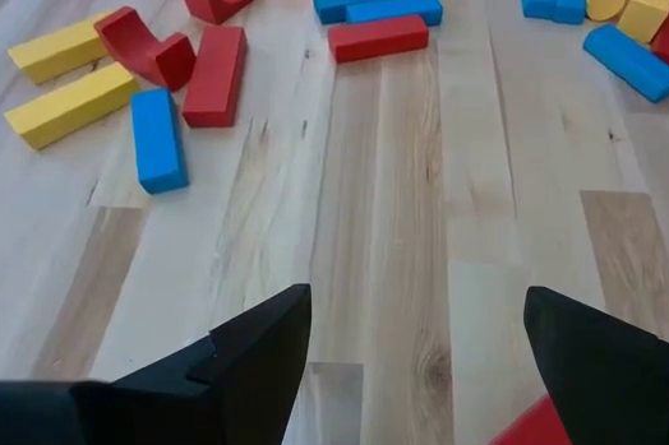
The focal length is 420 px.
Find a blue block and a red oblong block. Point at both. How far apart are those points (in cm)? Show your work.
Blue block: pixel (612, 46), depth ≈ 32.0 cm
Red oblong block: pixel (215, 87), depth ≈ 27.8 cm
Difference in the image plane ≈ 29.6 cm
Depth difference = 32.0 - 27.8 = 4.2 cm
Total distance = sqrt(difference in the image plane^2 + depth difference^2) = sqrt(29.6^2 + 4.2^2) = 29.9 cm
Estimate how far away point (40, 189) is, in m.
0.247
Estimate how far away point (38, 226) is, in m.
0.234
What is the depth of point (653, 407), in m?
0.064
